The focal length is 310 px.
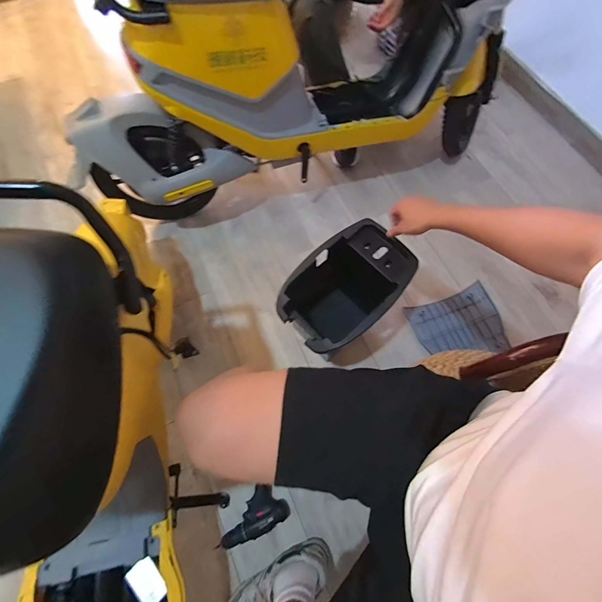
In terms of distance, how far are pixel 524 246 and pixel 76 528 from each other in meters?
0.669

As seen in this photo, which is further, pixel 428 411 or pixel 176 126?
pixel 176 126

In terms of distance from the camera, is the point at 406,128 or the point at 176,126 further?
the point at 406,128

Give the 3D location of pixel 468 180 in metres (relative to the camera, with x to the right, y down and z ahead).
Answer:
(0.661, -0.475, 1.208)

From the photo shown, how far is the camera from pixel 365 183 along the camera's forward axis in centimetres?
119.7

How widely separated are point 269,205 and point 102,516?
3.310 ft

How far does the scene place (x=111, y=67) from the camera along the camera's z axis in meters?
1.389

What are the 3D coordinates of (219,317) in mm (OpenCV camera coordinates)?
(-274, 54, 1028)

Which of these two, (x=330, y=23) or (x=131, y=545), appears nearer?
(x=131, y=545)

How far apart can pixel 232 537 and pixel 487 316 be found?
3.312 ft

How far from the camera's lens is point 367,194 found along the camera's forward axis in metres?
1.188

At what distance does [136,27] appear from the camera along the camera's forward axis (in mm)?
636

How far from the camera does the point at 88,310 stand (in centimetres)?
36.4

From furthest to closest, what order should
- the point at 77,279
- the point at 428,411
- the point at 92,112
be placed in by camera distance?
the point at 92,112 → the point at 428,411 → the point at 77,279

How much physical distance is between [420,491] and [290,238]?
0.918 m

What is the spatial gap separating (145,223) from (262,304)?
1.726ft

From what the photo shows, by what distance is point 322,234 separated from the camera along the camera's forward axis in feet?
3.804

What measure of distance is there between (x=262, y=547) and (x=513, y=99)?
2071mm

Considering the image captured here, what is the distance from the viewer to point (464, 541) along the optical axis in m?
0.257

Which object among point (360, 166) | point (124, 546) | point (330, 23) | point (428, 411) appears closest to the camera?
point (428, 411)

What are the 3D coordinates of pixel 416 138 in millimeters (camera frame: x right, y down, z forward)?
(489, -686, 1296)

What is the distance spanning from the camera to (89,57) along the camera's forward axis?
1.456 m

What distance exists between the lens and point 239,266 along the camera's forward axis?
1.098m
